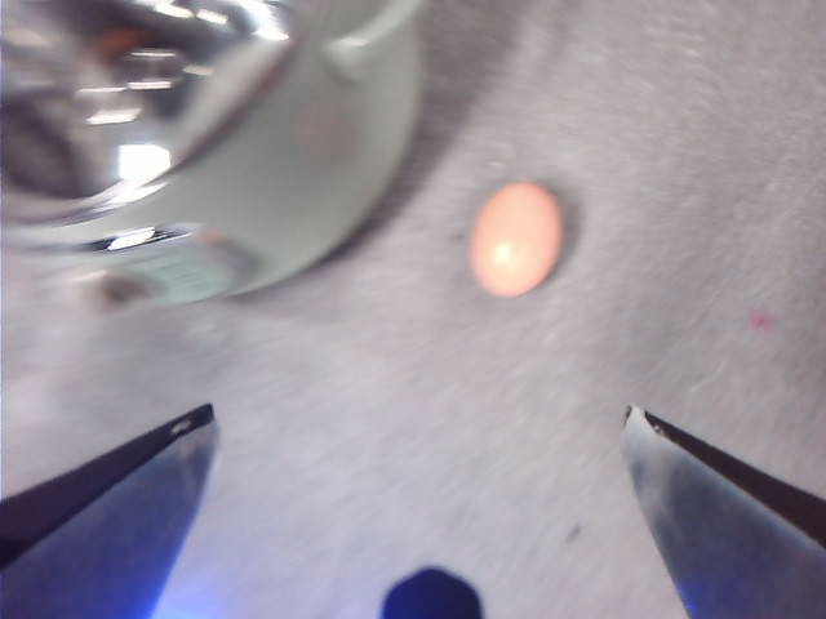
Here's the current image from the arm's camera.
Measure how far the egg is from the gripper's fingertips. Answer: roughly 17.4 cm
